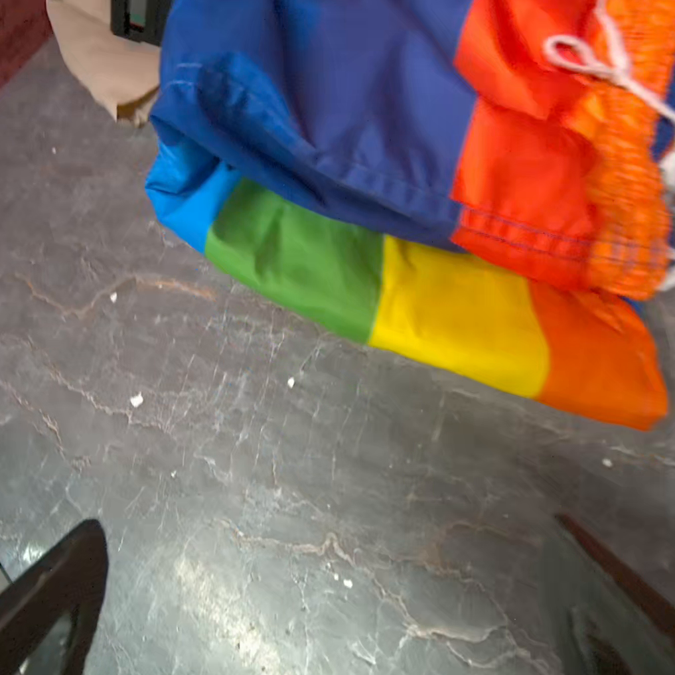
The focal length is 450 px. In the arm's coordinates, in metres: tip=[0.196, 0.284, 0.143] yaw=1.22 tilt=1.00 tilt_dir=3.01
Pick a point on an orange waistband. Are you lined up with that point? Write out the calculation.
Orange waistband: at (632, 178)
Where the gripper would land if lowered vertically: (407, 548)
Error right in the picture ≈ 0.119 m
Error up in the picture ≈ 0.131 m
Picture right, in the arm's axes = (cos(yaw), sin(yaw)) = (cos(1.22), sin(1.22)) = (0.344, 0.939)
Picture up, in the arm's axes = (-sin(yaw), cos(yaw)) = (-0.939, 0.344)
Move = error right × picture right + error up × picture up = 0.119 × (0.344, 0.939) + 0.131 × (-0.939, 0.344) = (-0.082, 0.157) m
Goal = tip + move = (0.196, 0.284) + (-0.082, 0.157) = (0.114, 0.441) m
Length of the move = √((-0.082)² + 0.157²) = 0.177 m
Lined up (within 0.02 m)? 0.177 ≥ 0.02, so no
